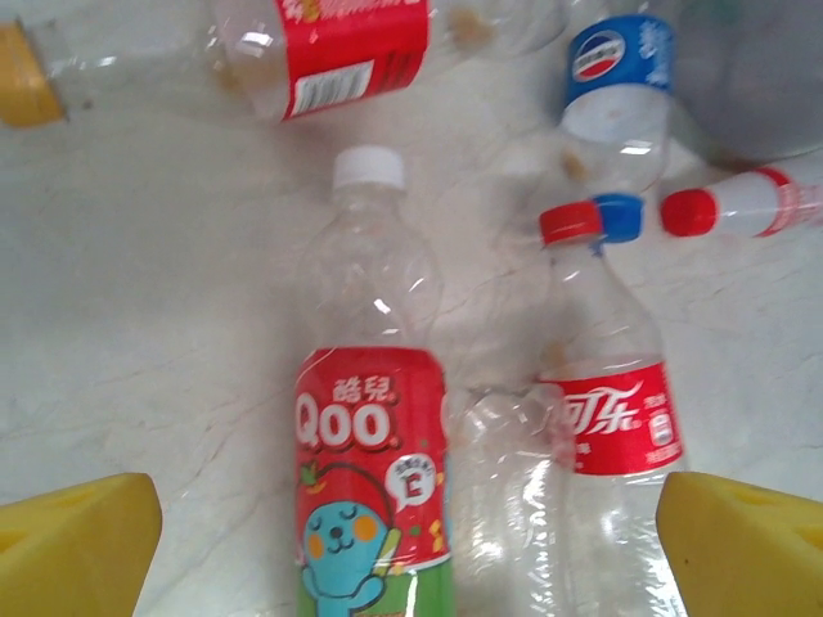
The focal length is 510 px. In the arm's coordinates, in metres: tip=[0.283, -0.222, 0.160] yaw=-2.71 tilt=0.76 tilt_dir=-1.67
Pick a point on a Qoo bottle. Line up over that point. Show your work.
Qoo bottle: at (373, 476)
Going straight down, the gripper lands at: (264, 447)
Gap right in the image ≈ 0.025 m
Gap up in the image ≈ -0.006 m
Image right, in the arm's axes = (cos(yaw), sin(yaw)) = (cos(-2.71), sin(-2.71)) = (-0.908, -0.418)
Image up, in the arm's axes = (-sin(yaw), cos(yaw)) = (0.418, -0.908)
Move = gap right * image right + gap up * image up = 0.025 * (-0.908, -0.418) + (-0.006) * (0.418, -0.908) = (-0.025, -0.005) m
New position = tip + move = (0.283, -0.222) + (-0.025, -0.005) = (0.258, -0.227) m
Distance to move = sqrt((-0.025)^2 + (-0.005)^2) = 0.025 m
Lined up already (within 0.02 m)? 0.025 >= 0.02, so no
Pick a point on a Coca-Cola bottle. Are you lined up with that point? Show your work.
Coca-Cola bottle: at (617, 423)
Going straight down, the gripper lands at: (264, 447)
Gap right in the image ≈ 0.143 m
Gap up in the image ≈ 0.009 m
Image right, in the arm's axes = (cos(yaw), sin(yaw)) = (cos(-2.71), sin(-2.71)) = (-0.908, -0.418)
Image up, in the arm's axes = (-sin(yaw), cos(yaw)) = (0.418, -0.908)
Move = gap right * image right + gap up * image up = 0.143 * (-0.908, -0.418) + 0.009 * (0.418, -0.908) = (-0.126, -0.068) m
New position = tip + move = (0.283, -0.222) + (-0.126, -0.068) = (0.157, -0.290) m
Distance to move = sqrt((-0.126)^2 + (-0.068)^2) = 0.143 m
Lined up (within 0.02 m)? 0.143 >= 0.02, so no
